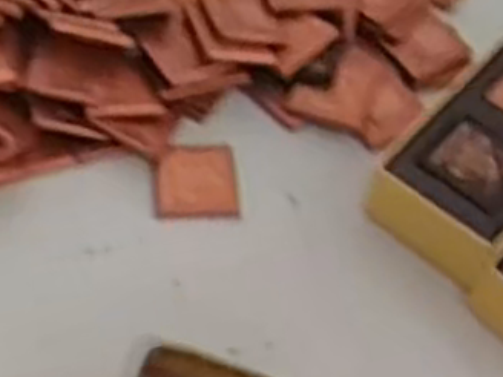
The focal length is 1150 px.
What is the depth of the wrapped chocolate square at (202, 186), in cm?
46.1
